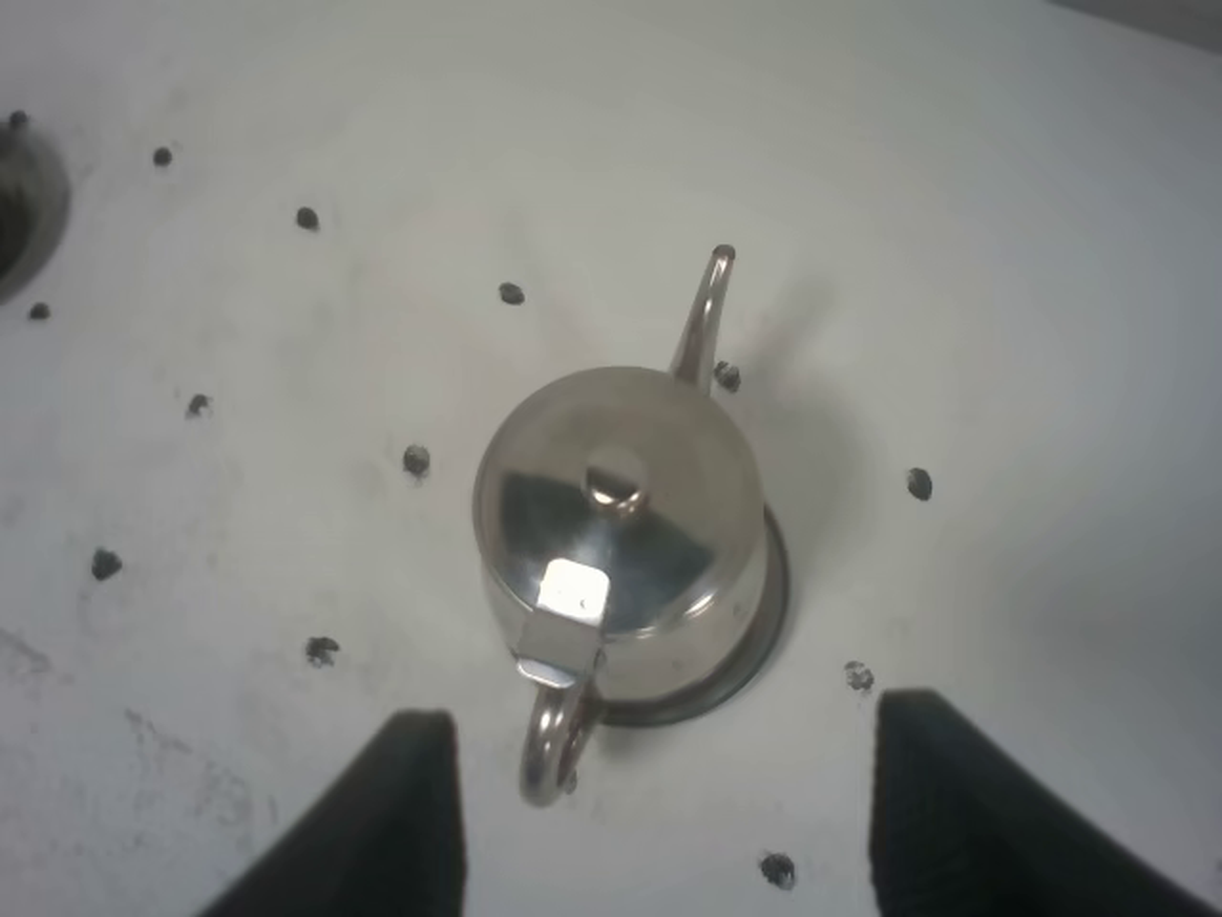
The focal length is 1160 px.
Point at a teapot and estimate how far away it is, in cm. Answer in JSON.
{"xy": [631, 543], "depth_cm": 28.2}
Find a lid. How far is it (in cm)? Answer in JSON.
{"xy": [617, 472], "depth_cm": 28.1}
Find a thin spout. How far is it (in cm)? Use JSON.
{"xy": [697, 344], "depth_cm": 34.2}
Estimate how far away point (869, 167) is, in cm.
43.1
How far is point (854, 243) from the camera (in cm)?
42.0
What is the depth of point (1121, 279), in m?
0.408
